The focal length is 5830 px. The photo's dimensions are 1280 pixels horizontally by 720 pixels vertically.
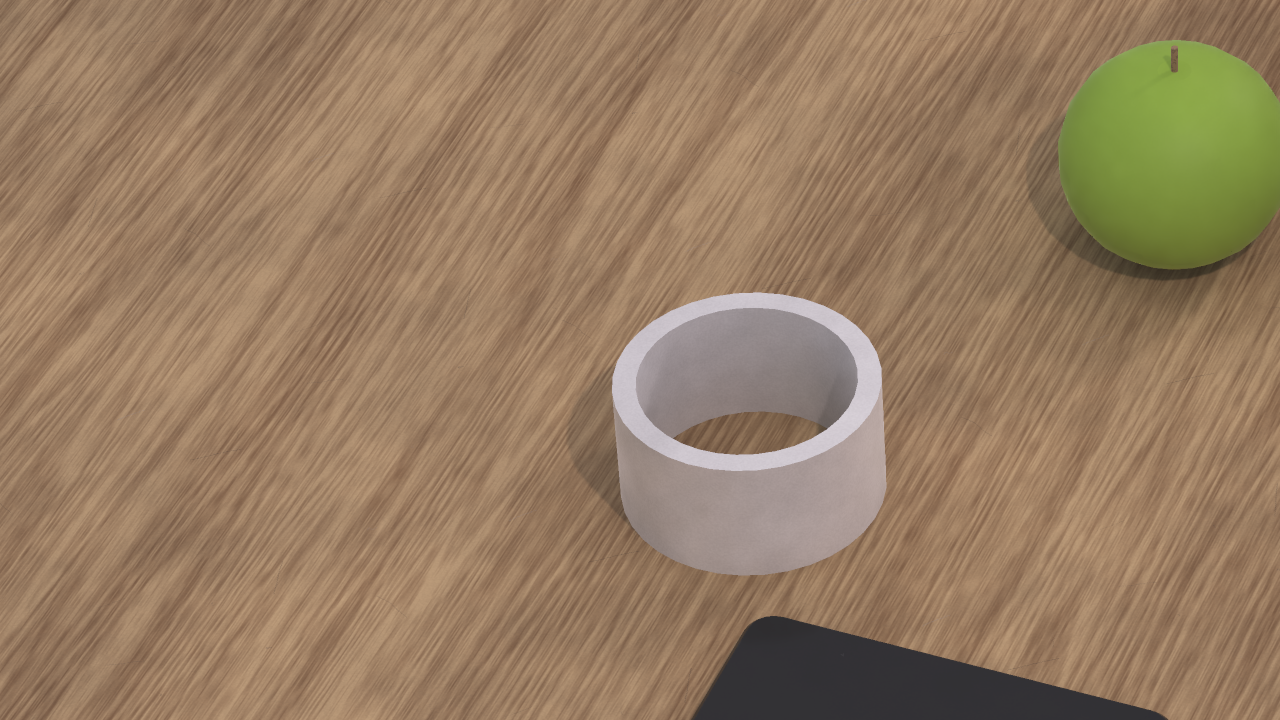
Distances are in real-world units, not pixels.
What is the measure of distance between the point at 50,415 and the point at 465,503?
0.159 meters

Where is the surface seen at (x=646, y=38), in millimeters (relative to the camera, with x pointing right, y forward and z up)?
(2, 2213, 122)

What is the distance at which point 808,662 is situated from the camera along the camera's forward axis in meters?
1.939

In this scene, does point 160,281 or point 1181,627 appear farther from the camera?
point 160,281

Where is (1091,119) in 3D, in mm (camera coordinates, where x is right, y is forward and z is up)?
(159, 2058, 85)

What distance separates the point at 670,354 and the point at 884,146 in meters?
0.178

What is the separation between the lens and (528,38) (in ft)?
7.277

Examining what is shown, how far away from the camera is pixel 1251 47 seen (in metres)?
2.187

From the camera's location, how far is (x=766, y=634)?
6.401 feet

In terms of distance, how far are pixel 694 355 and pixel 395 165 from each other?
191 millimetres

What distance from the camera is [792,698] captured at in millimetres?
1927

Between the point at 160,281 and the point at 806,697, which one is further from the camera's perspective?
the point at 160,281

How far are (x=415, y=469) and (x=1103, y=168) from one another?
264 millimetres

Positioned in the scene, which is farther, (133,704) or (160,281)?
(160,281)

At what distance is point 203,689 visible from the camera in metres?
1.959

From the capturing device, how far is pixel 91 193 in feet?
7.098

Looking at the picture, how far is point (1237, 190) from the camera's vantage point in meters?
2.047

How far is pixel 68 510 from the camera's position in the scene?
6.665 ft

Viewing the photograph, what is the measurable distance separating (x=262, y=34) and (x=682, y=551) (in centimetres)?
34.6

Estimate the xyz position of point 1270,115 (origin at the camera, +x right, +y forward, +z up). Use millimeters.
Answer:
(222, 2058, 86)

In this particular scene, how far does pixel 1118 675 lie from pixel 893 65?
1.113 feet
